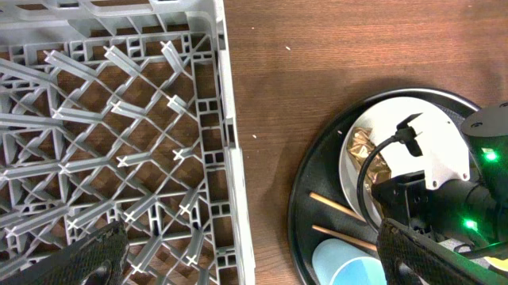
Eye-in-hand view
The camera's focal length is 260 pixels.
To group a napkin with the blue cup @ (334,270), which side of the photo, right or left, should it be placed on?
right

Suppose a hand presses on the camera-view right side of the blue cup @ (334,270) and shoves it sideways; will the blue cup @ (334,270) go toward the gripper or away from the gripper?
toward the gripper

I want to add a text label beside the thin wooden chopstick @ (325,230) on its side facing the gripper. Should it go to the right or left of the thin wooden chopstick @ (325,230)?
left

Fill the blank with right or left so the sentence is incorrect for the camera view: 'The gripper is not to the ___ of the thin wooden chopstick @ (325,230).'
left

